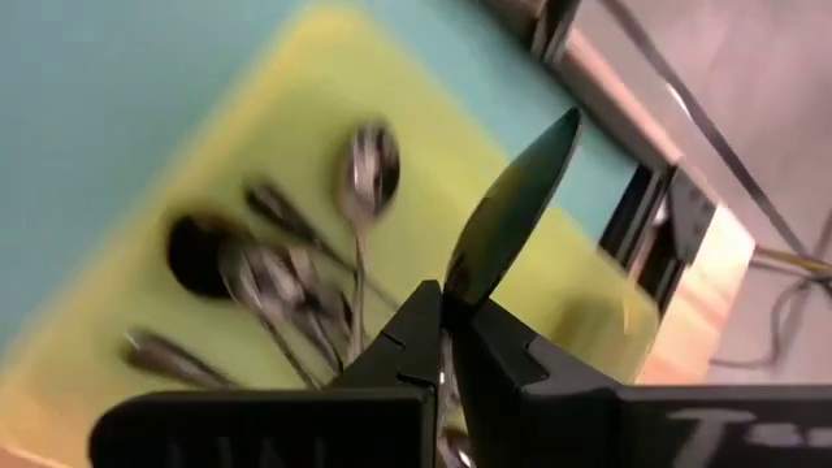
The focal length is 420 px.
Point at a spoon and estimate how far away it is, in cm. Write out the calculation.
Position in the image: (154, 355)
Endpoints: (126, 344), (229, 378)
Size in pixels = √((229 − 126)² + (378 − 344)²) = 108 px
True size ≈ 5.0 cm
Distance = focal length × true size ÷ size in pixels = 420 × 5.0 ÷ 108 = 19.4 cm
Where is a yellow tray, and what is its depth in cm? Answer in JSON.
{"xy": [336, 77], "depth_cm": 22.7}
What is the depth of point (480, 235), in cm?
9.8
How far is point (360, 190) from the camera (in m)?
0.22
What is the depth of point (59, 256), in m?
0.18
